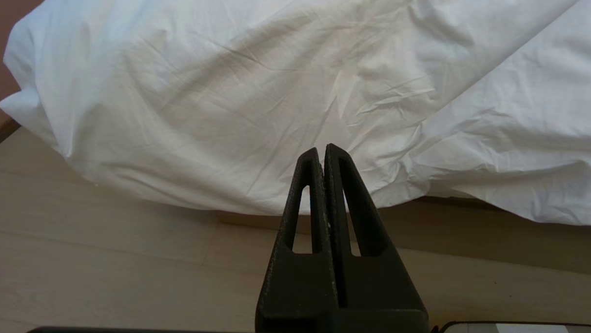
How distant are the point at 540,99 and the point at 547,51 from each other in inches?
2.00

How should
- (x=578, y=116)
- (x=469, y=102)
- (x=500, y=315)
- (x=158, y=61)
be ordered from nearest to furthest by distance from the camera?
(x=578, y=116) → (x=469, y=102) → (x=158, y=61) → (x=500, y=315)

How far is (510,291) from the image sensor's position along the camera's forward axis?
74.4cm

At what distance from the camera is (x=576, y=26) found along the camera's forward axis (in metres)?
0.31

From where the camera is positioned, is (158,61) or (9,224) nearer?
(158,61)

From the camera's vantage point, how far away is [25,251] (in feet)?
2.77

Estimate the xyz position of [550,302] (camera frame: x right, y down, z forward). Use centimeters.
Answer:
(59.3, 31.6, 73.2)

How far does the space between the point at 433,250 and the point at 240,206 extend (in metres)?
0.54

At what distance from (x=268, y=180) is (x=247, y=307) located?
1.338 ft

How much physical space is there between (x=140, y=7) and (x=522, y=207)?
21.57 inches

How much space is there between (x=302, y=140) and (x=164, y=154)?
20.8 centimetres

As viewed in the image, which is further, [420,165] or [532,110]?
[420,165]

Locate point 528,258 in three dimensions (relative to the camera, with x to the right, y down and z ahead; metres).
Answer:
(0.573, 0.226, 0.776)

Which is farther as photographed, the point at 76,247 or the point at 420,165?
the point at 76,247

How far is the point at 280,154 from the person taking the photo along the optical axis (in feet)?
1.49

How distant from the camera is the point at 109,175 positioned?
0.53 meters

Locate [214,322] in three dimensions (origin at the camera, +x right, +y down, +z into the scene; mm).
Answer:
(-183, 354, 714)

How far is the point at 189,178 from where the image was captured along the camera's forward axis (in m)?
0.49

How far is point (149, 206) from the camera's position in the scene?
922 millimetres

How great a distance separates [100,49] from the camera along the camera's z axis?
0.44 meters

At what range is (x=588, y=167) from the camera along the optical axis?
11.32 inches

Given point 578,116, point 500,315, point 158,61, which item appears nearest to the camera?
point 578,116

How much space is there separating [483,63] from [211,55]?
32.6 cm
